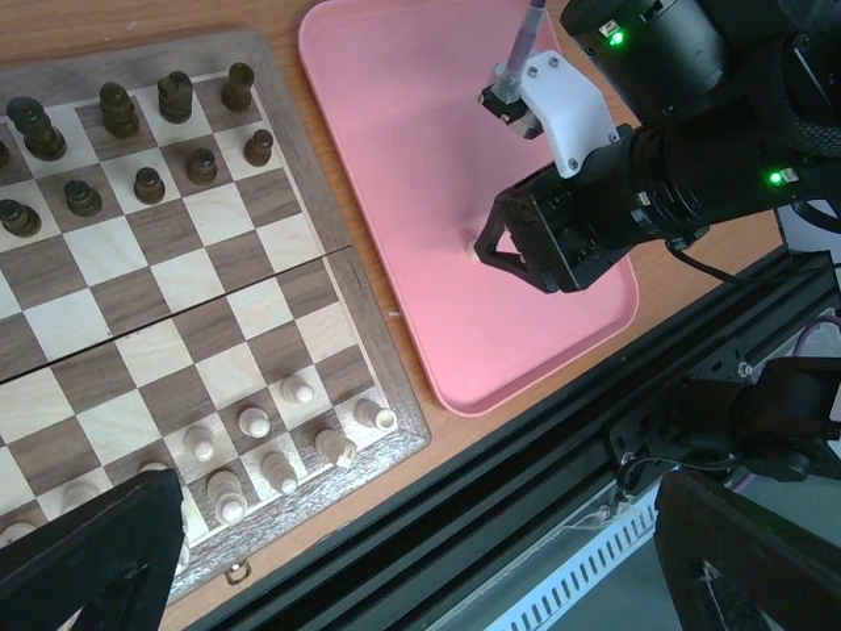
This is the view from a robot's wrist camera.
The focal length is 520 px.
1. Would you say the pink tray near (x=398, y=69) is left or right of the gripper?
left
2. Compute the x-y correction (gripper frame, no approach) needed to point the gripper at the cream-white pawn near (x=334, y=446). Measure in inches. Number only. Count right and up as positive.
(-2, -5)
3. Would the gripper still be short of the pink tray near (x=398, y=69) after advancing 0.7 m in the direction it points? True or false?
false
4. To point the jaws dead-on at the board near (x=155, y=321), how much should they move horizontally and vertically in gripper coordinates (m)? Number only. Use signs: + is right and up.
(-0.14, -0.05)
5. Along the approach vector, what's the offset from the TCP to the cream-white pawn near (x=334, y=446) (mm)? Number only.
162
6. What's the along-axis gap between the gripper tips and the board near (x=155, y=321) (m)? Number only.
0.18
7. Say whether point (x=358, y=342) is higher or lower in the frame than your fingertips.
higher
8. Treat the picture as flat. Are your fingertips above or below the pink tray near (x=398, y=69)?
below
